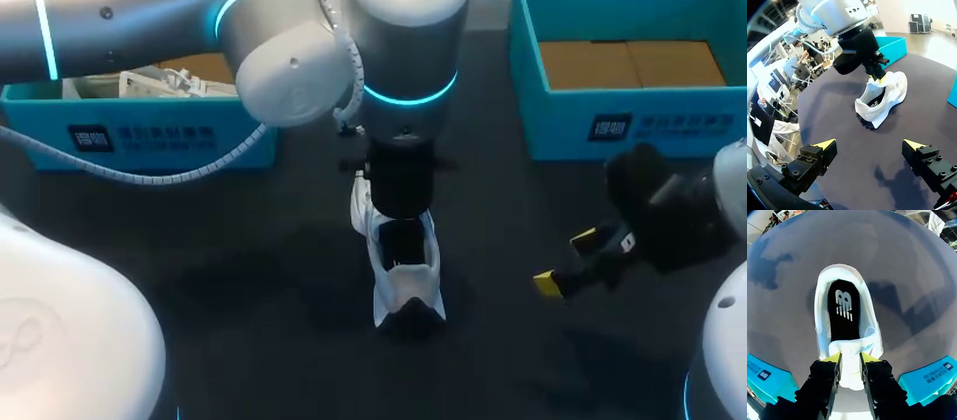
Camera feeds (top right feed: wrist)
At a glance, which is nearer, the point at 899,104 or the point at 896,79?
the point at 896,79

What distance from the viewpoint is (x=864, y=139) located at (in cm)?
31.4

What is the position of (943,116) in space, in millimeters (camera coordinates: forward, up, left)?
(211, -40, -329)

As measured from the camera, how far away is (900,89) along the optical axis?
30.9cm

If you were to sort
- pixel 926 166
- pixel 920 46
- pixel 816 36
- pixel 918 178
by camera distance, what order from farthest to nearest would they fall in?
pixel 816 36, pixel 920 46, pixel 918 178, pixel 926 166

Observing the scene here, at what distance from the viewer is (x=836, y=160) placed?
1.008 ft

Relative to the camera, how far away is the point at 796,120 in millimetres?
2073

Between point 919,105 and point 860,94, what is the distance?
11.24 inches

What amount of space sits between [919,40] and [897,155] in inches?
173.85

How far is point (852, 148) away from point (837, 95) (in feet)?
1.053

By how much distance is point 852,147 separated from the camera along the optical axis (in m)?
0.314

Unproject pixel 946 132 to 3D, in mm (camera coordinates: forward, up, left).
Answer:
(175, -94, -313)

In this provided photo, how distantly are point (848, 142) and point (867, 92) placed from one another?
19.9 centimetres

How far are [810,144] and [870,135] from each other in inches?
12.40

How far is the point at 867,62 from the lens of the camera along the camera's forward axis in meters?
0.210

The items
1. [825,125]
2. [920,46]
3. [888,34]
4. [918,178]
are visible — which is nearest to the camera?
[918,178]

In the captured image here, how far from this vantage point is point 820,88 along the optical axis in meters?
0.715

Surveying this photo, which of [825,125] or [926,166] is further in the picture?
[825,125]

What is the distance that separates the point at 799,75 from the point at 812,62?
143.0cm

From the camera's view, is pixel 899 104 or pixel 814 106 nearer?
pixel 899 104

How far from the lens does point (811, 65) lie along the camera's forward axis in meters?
3.509

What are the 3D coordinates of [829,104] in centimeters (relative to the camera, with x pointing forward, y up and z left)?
(52.2, 0.2, 12.8)

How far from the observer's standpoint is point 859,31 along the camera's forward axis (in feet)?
0.461
